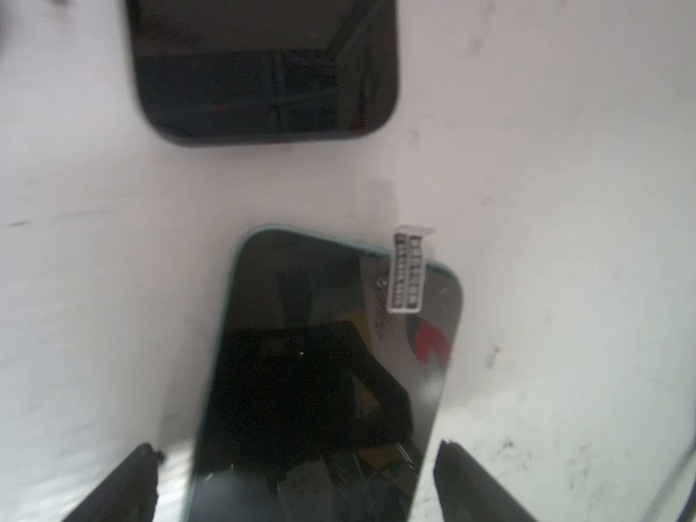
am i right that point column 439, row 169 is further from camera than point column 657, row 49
no
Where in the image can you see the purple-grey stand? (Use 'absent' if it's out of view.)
absent
